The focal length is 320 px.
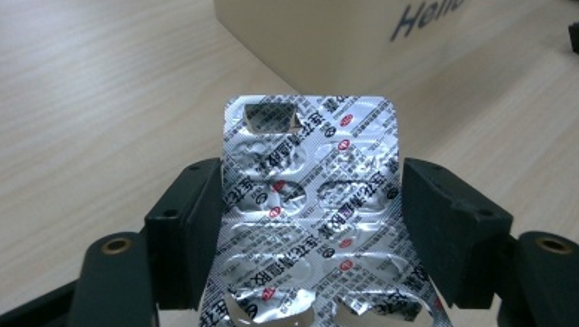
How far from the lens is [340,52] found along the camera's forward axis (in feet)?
0.542

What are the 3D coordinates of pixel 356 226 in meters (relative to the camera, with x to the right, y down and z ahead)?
(0.020, 0.019, 0.098)

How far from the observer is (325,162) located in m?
0.109

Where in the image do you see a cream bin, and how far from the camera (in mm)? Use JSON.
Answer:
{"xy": [329, 27], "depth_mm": 155}

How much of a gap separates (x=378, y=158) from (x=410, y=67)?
0.140 m

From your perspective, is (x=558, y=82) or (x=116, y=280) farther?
(x=558, y=82)

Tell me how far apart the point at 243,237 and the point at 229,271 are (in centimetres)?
1.1

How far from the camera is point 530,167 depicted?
18.2 centimetres

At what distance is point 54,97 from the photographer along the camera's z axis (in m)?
0.185

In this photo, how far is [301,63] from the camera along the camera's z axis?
184 millimetres

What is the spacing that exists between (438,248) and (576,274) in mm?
28

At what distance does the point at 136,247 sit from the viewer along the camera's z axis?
64mm

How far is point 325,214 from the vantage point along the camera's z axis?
10.2cm

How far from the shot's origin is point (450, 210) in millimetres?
76

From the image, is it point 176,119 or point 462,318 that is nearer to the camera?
point 462,318

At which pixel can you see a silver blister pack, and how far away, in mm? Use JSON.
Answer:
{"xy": [310, 205], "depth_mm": 104}

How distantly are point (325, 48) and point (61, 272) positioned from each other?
157 mm

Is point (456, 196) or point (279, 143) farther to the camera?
point (279, 143)

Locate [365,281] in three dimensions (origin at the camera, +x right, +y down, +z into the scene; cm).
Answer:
(2.0, 3.1, 8.4)
